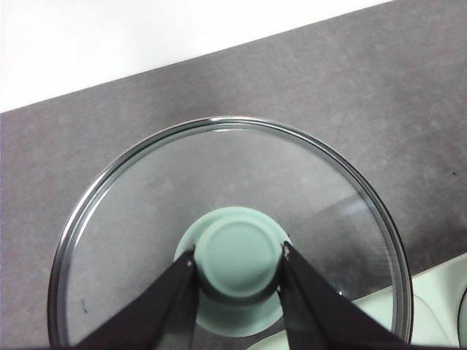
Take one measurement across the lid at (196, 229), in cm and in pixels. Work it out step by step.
Real size ≈ 15.4 cm
Endpoints: (63, 232), (394, 227)
Apparent size = √((394 − 63)² + (232 − 227)²) = 331 px
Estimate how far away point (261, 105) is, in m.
0.450
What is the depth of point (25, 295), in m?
0.350
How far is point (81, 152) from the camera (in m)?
0.420
